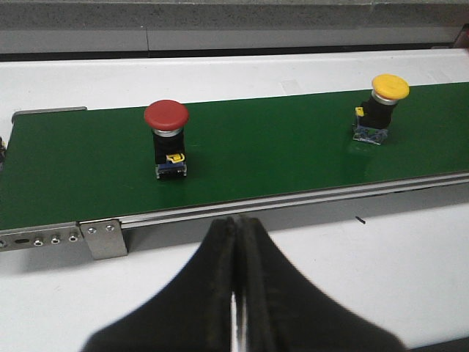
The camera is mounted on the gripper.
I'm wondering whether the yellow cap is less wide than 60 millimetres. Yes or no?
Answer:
yes
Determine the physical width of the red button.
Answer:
38 millimetres
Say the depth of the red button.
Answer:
Estimated at 317 millimetres.
